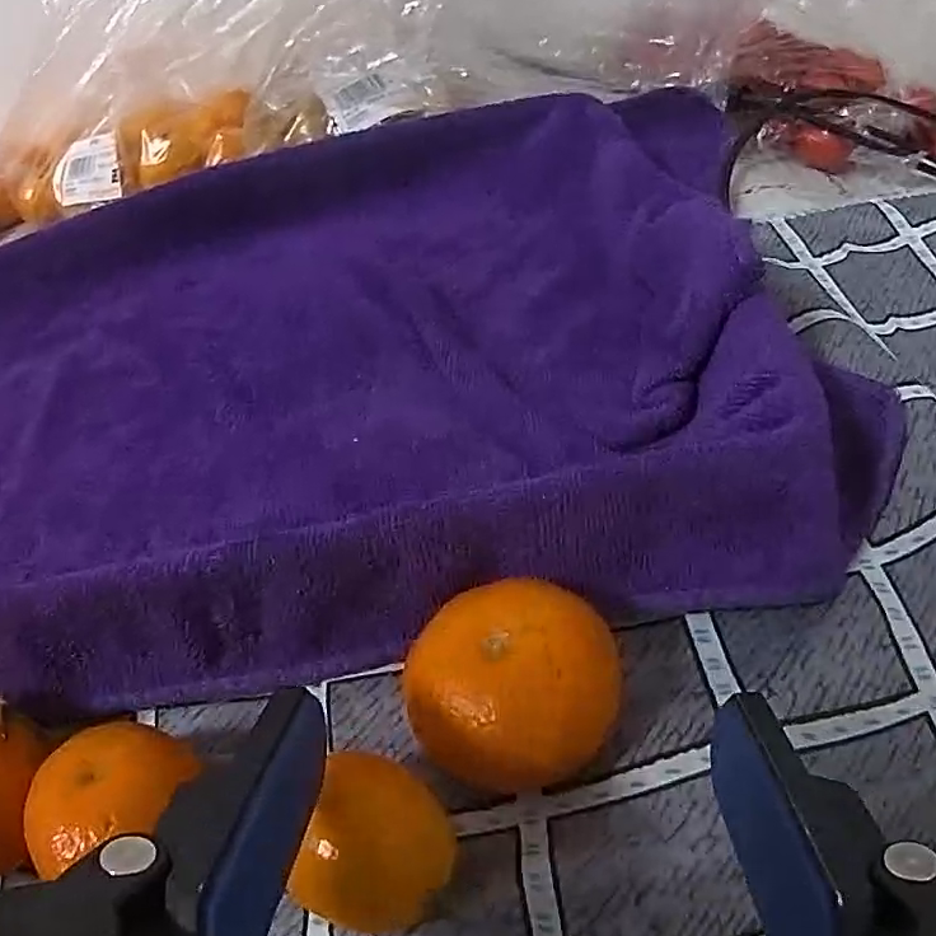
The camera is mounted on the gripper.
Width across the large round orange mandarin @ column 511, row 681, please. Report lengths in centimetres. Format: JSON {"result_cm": 3.9}
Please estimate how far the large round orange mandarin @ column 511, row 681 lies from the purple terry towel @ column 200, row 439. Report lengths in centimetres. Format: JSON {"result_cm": 13.4}
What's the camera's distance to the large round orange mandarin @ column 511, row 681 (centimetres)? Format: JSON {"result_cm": 13.0}
